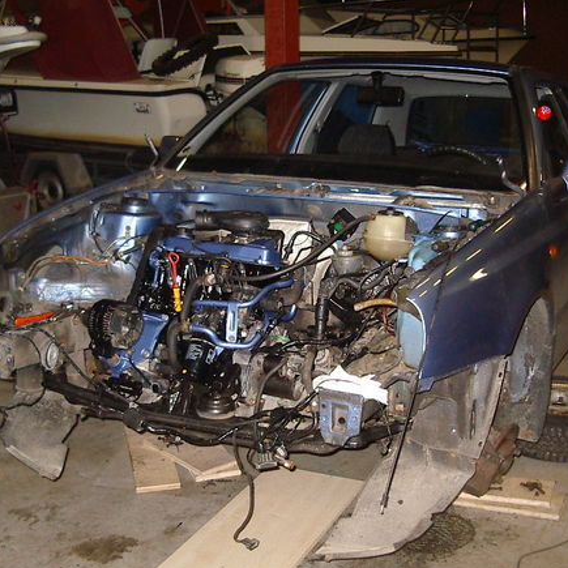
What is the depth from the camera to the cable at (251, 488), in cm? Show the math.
Edge pixels: (247, 452), (248, 550)
Actual span parallel to the image plane ≈ 28.5 cm
Span in the image = √((248 − 247)² + (550 − 452)²) = 98 px
Focal length ≈ 920 px
Distance from the camera = focal length × actual span ÷ span in the image = 920 × 28.5 ÷ 98 = 267.6 cm
